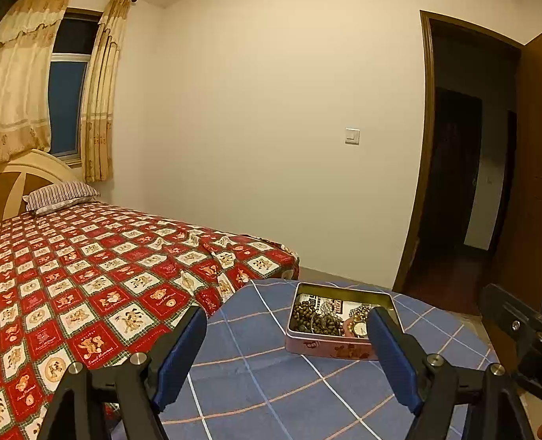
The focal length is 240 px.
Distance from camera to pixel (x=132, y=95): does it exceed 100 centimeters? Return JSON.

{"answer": true}

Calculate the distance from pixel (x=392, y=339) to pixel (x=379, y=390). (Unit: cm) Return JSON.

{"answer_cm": 28.2}

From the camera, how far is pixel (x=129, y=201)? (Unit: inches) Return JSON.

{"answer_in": 84.3}

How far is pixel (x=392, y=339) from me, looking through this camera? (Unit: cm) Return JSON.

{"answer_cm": 8.3}

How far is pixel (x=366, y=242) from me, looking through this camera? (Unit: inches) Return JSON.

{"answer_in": 58.0}

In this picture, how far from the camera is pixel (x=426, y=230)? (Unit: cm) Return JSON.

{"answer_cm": 258.9}

